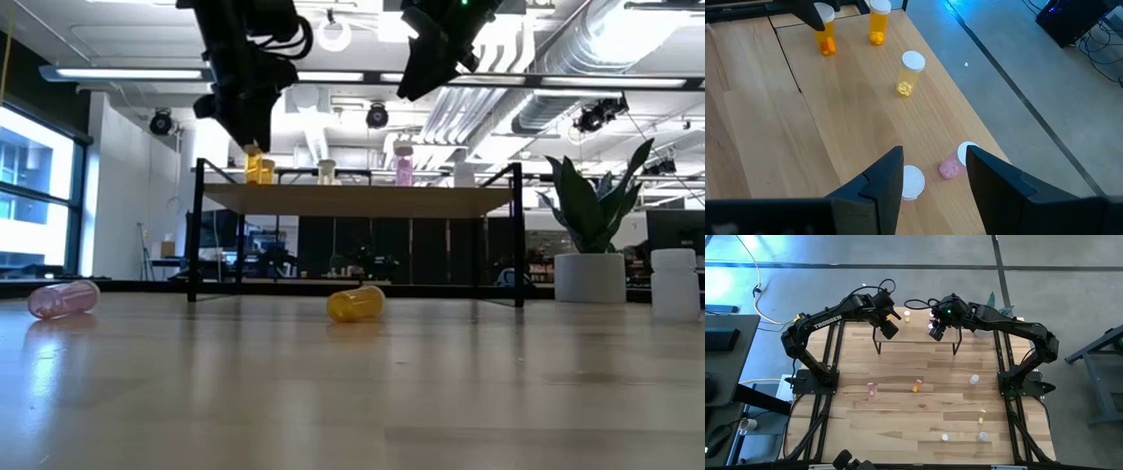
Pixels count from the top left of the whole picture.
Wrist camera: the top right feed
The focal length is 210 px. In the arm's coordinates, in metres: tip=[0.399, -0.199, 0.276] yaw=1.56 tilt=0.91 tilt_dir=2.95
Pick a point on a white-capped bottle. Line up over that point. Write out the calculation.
White-capped bottle: at (912, 180)
Going straight down, the gripper lands at: (911, 185)
Error right in the picture ≈ 0.001 m
Error up in the picture ≈ 0.003 m
Picture right, in the arm's axes = (cos(yaw), sin(yaw)) = (cos(1.56), sin(1.56)) = (0.011, 1.000)
Picture up, in the arm's axes = (-sin(yaw), cos(yaw)) = (-1.000, 0.011)
Move = error right · picture right + error up · picture up = 0.001 · (0.011, 1.000) + 0.003 · (-1.000, 0.011) = (-0.003, 0.001) m
New position = tip + move = (0.399, -0.199) + (-0.003, 0.001) = (0.396, -0.198) m
Length of the move = √((-0.003)² + 0.001²) = 0.003 m
Lined up before the move (within 0.02 m)? 0.003 < 0.02, so yes
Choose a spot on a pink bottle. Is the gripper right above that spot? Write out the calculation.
Pink bottle: at (950, 169)
Going straight down, the gripper lands at: (911, 185)
Error right in the picture ≈ 0.054 m
Error up in the picture ≈ 0.032 m
Picture right, in the arm's axes = (cos(yaw), sin(yaw)) = (cos(1.56), sin(1.56)) = (0.011, 1.000)
Picture up, in the arm's axes = (-sin(yaw), cos(yaw)) = (-1.000, 0.011)
Move = error right · picture right + error up · picture up = 0.054 · (0.011, 1.000) + 0.032 · (-1.000, 0.011) = (-0.031, 0.054) m
New position = tip + move = (0.399, -0.199) + (-0.031, 0.054) = (0.368, -0.145) m
Length of the move = √((-0.031)² + 0.054²) = 0.062 m
Lined up (within 0.02 m)? 0.062 ≥ 0.02, so no
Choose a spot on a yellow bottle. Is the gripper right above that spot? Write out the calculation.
Yellow bottle: at (909, 73)
Going straight down, the gripper lands at: (911, 185)
Error right in the picture ≈ -0.004 m
Error up in the picture ≈ 0.125 m
Picture right, in the arm's axes = (cos(yaw), sin(yaw)) = (cos(1.56), sin(1.56)) = (0.011, 1.000)
Picture up, in the arm's axes = (-sin(yaw), cos(yaw)) = (-1.000, 0.011)
Move = error right · picture right + error up · picture up = -0.004 · (0.011, 1.000) + 0.125 · (-1.000, 0.011) = (-0.125, -0.003) m
New position = tip + move = (0.399, -0.199) + (-0.125, -0.003) = (0.274, -0.202) m
Length of the move = √((-0.125)² + (-0.003)²) = 0.125 m
Lined up (within 0.02 m)? 0.125 ≥ 0.02, so no
